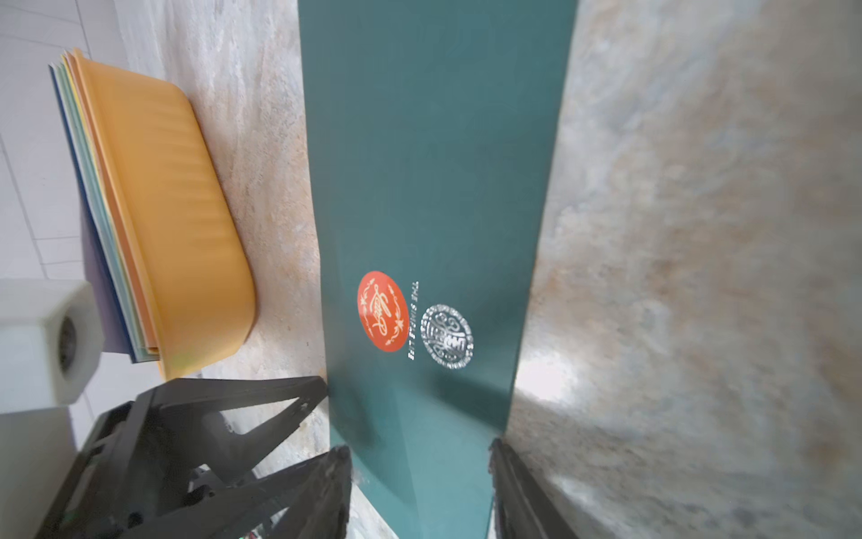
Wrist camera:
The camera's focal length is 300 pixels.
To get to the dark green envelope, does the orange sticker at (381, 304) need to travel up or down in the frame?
up
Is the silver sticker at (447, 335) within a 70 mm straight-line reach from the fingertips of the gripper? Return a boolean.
True
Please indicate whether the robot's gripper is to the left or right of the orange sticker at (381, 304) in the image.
right
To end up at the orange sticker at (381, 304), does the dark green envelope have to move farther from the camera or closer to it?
farther
